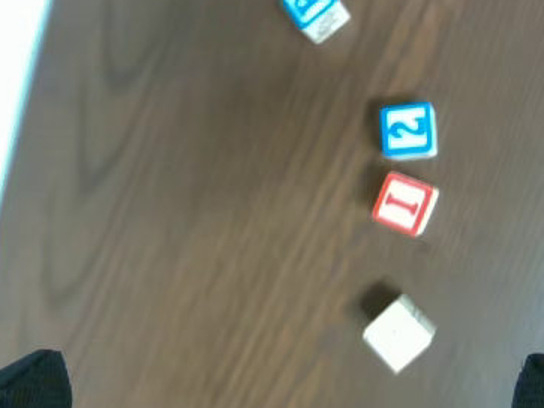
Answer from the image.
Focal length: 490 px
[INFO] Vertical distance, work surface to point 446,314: 0.000 m
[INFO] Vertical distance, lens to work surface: 0.327 m
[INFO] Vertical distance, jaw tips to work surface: 0.239 m
